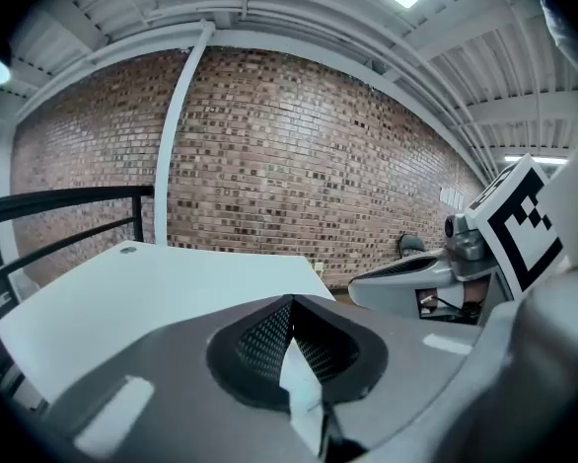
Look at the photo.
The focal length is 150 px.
Prompt: What's the camera depth reading for the spot at pixel 342,213? Answer in a sentence.
Response: The z-distance from the camera to the spot at pixel 342,213 is 1332 mm.

Prompt: What is the depth separation between the spot at pixel 244,177 and the spot at pixel 337,239, the farther of the two? Answer in a sentence.
Response: The spot at pixel 337,239 is more remote from the camera than the spot at pixel 244,177 by 310 mm.

Prompt: Let me know the depth of the spot at pixel 287,131. Answer in a sentence.
Response: The distance from the camera to the spot at pixel 287,131 comes out to 1051 mm.

Prompt: distance from camera to the spot at pixel 188,218? Answer in a sentence.
Response: The estimated depth of the spot at pixel 188,218 from the camera is 1062 mm.

